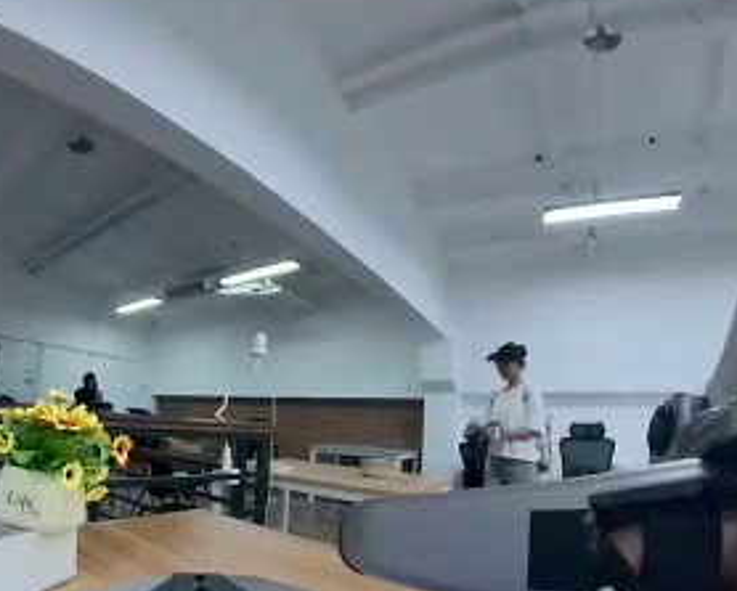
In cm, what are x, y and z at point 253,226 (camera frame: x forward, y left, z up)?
(491.2, 136.5, 88.7)

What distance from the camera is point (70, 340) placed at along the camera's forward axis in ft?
17.251

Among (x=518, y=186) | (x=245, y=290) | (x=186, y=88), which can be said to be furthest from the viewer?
(x=245, y=290)

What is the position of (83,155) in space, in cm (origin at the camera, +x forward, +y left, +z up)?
(336.3, 270.0, 160.2)

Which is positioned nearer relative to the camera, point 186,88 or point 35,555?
point 35,555

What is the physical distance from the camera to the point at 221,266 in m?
5.804

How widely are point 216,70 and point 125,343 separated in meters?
5.562

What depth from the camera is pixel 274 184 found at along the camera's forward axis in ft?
6.776

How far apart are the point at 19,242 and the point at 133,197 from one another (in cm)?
237.6

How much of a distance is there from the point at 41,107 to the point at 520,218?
5002 millimetres

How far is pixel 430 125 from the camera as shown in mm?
3673

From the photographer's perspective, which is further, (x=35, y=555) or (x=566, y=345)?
(x=566, y=345)

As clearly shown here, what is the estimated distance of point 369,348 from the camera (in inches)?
219.19

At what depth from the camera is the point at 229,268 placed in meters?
5.677

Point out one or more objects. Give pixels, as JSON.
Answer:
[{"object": "person", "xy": [512, 417]}]

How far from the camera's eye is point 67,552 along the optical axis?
0.346m

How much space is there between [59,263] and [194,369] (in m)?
2.887

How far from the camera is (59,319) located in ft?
17.024
